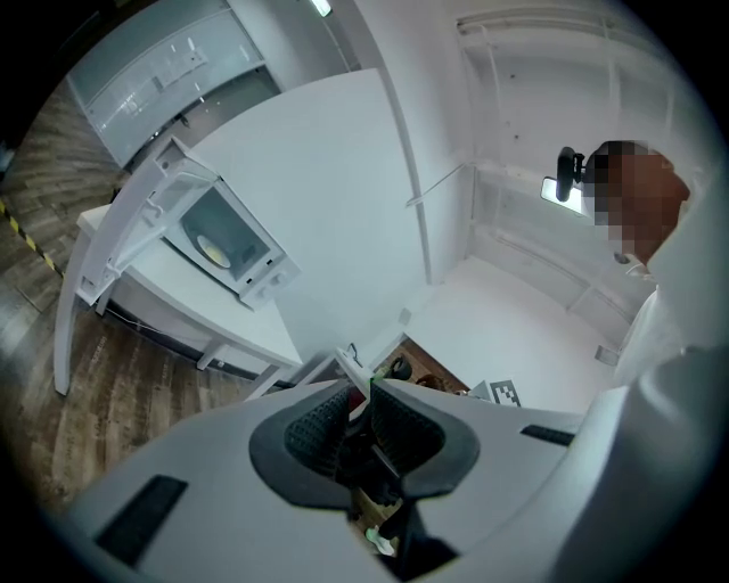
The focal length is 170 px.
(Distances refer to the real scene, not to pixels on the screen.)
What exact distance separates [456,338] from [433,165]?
1990 millimetres

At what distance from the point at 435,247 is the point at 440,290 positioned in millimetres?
809

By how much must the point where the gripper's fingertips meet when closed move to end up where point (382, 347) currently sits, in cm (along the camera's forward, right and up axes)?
(213.5, 23.4, -67.1)

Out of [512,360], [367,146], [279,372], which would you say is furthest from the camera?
[512,360]

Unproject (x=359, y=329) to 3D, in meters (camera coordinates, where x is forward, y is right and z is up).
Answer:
(1.922, -0.054, -0.404)

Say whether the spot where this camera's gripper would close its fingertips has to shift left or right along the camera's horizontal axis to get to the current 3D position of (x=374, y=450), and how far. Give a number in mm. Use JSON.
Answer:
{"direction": "right", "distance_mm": 51}

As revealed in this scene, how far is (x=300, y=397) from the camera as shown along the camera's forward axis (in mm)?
79

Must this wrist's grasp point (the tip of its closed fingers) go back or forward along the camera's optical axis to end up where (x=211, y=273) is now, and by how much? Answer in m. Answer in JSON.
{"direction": "forward", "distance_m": 0.365}

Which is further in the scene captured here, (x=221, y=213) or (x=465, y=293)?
(x=465, y=293)

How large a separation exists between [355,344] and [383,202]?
1.57 meters

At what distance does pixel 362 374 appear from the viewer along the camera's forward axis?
5.433 feet

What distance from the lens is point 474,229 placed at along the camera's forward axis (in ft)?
7.25

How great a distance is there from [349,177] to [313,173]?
0.781ft

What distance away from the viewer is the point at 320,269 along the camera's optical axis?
1213 mm

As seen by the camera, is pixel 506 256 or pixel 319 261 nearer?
pixel 319 261

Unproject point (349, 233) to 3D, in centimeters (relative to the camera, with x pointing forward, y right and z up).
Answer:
(119.9, -10.8, 43.4)

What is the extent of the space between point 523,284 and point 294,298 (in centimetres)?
300.3

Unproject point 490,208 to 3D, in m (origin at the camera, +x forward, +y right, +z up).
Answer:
(1.870, 1.693, 1.146)

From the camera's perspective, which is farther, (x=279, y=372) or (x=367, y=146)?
(x=367, y=146)

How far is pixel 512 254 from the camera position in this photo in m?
1.98

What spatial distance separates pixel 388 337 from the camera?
2.29 m

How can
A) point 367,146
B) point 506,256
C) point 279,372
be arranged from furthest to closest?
point 506,256 → point 367,146 → point 279,372

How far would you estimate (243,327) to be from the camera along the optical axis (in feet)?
1.62

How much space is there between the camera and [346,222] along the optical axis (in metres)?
1.14

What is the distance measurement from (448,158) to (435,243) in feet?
2.97

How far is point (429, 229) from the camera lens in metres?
1.67

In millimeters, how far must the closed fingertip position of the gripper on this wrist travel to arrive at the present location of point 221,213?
674
